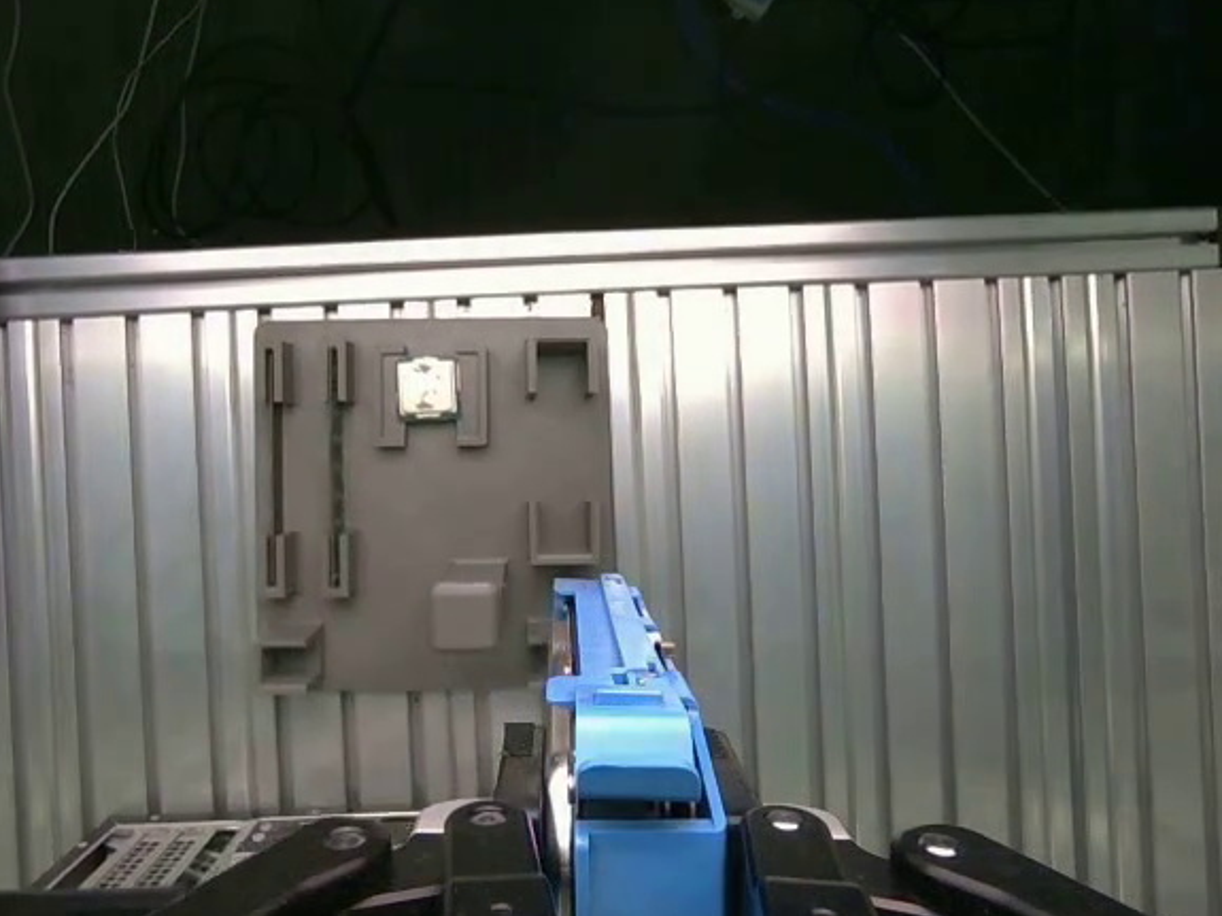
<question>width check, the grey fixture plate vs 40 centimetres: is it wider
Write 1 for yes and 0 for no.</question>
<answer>0</answer>
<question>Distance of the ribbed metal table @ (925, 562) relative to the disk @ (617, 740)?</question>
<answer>~45.2 centimetres</answer>
